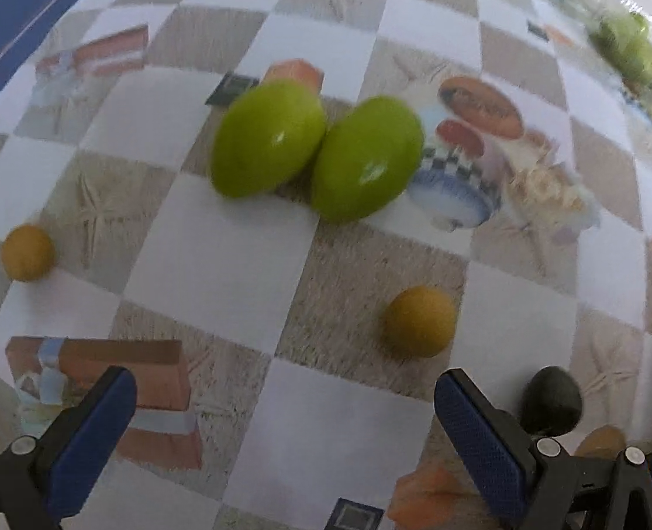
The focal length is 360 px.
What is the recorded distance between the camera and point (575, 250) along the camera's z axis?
0.508ft

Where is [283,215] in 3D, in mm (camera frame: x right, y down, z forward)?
(-17, -20, 146)

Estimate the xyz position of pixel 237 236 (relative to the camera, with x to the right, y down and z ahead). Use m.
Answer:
(-0.036, -0.011, 0.141)

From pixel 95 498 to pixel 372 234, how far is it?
163 millimetres

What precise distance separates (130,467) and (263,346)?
75 millimetres

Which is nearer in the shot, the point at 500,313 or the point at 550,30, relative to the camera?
the point at 500,313

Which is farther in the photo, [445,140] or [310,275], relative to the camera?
[445,140]

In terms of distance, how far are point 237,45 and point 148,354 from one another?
0.17 m

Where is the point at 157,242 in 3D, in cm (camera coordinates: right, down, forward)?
(-7.0, -0.9, 13.8)

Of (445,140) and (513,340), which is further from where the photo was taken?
(445,140)

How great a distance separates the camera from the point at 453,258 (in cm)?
14.7

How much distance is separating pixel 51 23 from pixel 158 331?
283 millimetres

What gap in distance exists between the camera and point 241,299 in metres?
0.13

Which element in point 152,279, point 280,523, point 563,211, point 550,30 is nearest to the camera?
point 280,523

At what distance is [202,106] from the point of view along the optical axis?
0.16 m

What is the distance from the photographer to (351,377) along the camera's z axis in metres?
0.13

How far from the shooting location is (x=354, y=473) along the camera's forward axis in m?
0.12

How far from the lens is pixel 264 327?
132 mm

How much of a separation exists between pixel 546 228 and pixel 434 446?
0.379 ft

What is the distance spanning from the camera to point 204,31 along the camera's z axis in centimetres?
17.5

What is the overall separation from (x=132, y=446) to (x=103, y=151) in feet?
0.46

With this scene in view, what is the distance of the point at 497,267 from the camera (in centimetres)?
14.8

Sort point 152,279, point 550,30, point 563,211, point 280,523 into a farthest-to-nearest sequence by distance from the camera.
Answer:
point 550,30, point 563,211, point 152,279, point 280,523
